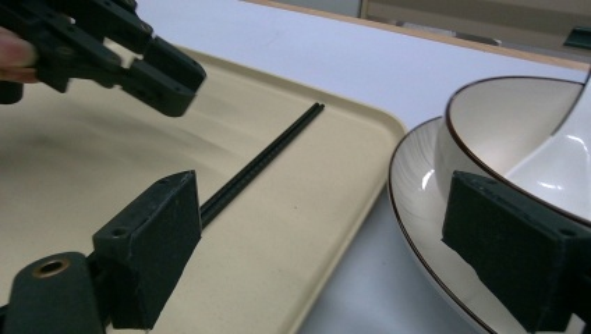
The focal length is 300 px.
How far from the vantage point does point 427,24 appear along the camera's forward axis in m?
1.291

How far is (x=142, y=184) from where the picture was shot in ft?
0.651

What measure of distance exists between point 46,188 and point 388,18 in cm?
147.1

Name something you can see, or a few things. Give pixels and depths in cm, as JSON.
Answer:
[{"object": "chopsticks", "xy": [261, 163], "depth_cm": 20.9}]

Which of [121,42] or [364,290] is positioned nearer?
[364,290]

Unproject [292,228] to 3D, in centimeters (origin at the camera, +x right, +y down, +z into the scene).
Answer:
(-0.2, 3.5, 17.2)

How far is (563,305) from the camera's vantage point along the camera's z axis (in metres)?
0.063

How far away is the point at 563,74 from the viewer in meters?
0.319

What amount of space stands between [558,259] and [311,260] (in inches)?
4.32

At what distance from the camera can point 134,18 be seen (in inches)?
7.78

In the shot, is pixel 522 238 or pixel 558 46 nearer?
pixel 522 238

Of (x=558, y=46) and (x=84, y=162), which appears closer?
(x=84, y=162)

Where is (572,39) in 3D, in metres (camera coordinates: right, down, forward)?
(0.963, -0.442, 1.049)

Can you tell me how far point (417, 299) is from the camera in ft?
0.473

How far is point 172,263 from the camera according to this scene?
0.076 m

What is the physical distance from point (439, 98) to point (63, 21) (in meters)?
0.287

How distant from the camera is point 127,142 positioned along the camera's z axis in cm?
23.0

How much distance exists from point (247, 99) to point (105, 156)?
0.405ft
